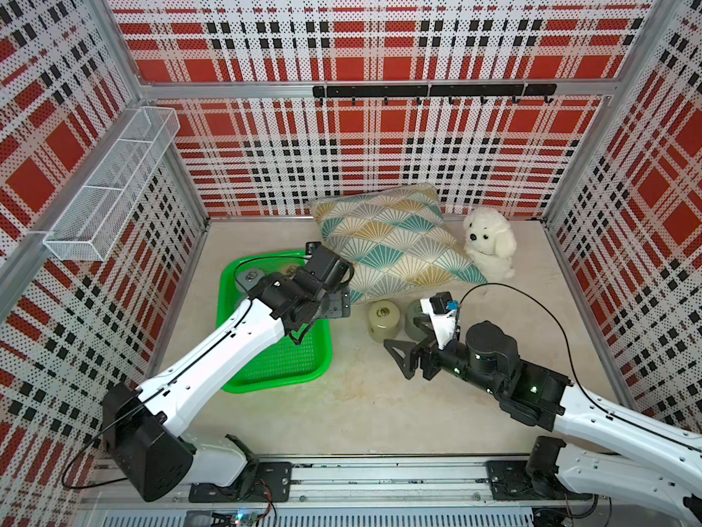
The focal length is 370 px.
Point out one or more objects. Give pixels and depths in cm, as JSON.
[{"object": "white plush dog", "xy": [490, 240], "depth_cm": 93.8}]
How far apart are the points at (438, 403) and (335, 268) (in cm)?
47.1
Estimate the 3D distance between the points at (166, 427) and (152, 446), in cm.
2.3
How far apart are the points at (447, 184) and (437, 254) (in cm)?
35.4
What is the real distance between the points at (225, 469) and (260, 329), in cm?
29.5
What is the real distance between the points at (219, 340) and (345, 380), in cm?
48.6
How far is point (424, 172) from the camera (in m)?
1.172
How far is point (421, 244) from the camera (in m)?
0.959
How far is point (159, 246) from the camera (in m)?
1.038
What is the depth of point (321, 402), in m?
0.854
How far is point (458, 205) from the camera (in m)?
1.269
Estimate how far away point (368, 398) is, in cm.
87.1
